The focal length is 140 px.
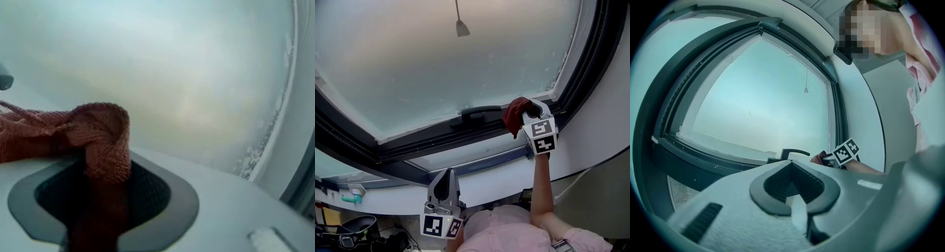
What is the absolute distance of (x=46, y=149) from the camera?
0.253 ft

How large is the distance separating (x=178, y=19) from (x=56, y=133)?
5.57 inches

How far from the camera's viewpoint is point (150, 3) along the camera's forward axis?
0.103 meters

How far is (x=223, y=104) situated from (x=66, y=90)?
6.11 inches

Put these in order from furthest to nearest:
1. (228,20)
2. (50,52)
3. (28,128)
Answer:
(228,20) → (50,52) → (28,128)

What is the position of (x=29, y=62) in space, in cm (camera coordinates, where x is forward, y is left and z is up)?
(9.7, 13.2, 5.9)

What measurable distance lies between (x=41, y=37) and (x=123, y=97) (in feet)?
0.364

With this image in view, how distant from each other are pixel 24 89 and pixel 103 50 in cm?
10.0

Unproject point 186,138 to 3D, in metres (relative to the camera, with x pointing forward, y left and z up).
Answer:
(0.149, -0.028, -0.012)

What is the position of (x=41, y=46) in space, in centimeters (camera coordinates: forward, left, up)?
(9.5, 11.5, 7.6)

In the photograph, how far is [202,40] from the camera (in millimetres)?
122

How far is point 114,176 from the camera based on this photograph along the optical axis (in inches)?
3.30

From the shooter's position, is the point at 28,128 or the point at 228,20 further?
the point at 228,20

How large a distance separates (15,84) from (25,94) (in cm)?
2.0

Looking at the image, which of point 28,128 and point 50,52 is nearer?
point 28,128

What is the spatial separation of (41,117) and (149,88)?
0.302 ft

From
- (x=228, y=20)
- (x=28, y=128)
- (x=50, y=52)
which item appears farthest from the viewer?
(x=228, y=20)

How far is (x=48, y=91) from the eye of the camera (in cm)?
11.2

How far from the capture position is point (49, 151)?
0.256 ft

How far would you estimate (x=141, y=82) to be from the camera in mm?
125

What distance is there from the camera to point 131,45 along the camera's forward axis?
0.112 m

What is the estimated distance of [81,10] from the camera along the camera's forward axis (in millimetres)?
92

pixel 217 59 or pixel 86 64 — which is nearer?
pixel 86 64
